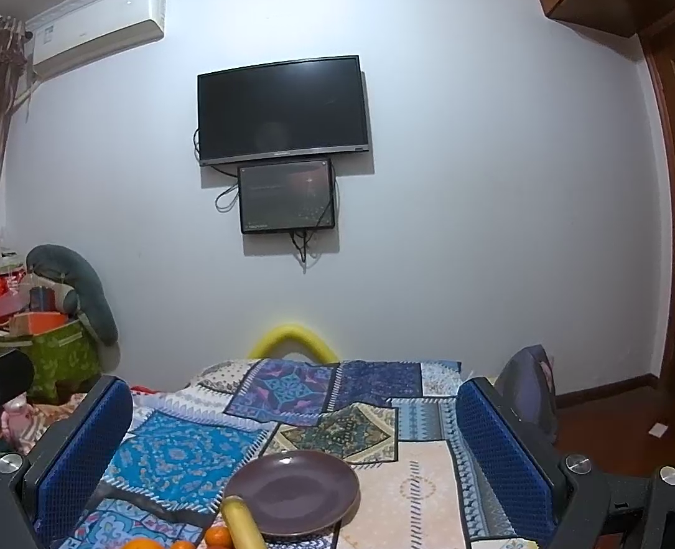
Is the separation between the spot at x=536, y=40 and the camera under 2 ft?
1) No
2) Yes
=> 1)
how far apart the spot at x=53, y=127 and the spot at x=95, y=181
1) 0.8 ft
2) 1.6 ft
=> 2)
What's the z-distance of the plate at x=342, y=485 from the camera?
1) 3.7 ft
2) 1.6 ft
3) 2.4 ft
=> 2)
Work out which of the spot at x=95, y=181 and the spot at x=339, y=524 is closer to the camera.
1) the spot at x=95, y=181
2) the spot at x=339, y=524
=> 2)
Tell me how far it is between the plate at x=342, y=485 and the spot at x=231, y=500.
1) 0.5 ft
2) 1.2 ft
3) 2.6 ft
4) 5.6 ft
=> 1)
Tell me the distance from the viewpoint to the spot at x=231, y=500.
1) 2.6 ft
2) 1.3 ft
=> 2)
